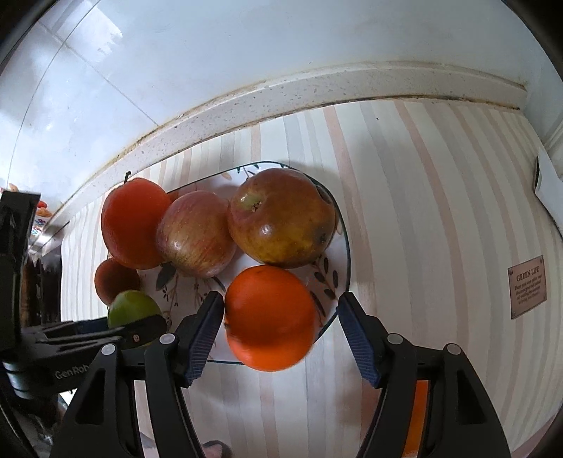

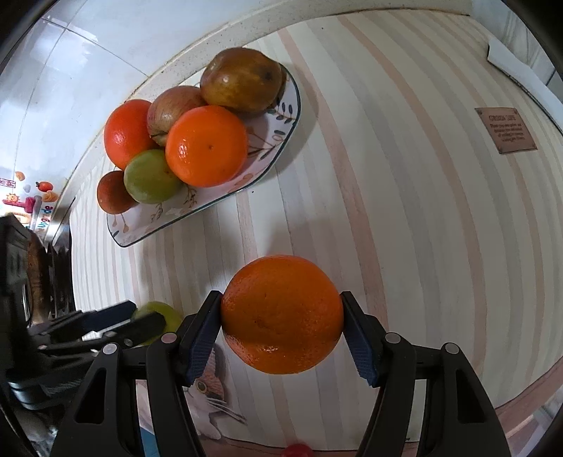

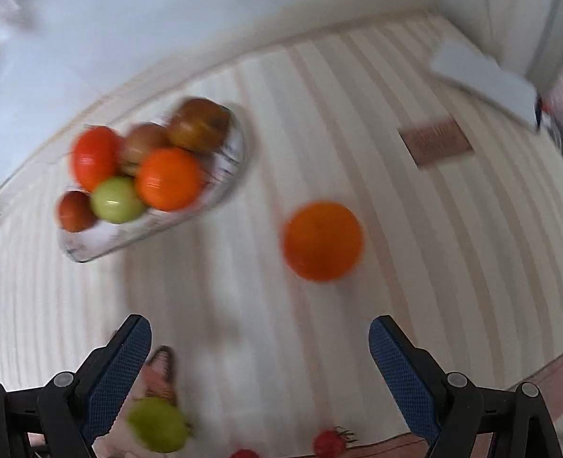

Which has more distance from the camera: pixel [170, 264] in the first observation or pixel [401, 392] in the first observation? pixel [170, 264] in the first observation
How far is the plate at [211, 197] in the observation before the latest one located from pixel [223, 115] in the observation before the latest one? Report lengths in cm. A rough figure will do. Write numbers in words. six centimetres
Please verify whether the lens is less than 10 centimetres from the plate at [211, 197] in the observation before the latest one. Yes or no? no
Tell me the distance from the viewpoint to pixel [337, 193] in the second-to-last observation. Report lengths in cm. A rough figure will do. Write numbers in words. fifteen centimetres
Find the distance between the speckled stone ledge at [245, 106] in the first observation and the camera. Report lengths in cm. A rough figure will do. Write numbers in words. twenty-one centimetres
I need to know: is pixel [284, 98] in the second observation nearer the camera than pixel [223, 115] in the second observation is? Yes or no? no
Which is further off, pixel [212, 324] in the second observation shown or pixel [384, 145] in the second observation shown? pixel [384, 145] in the second observation shown
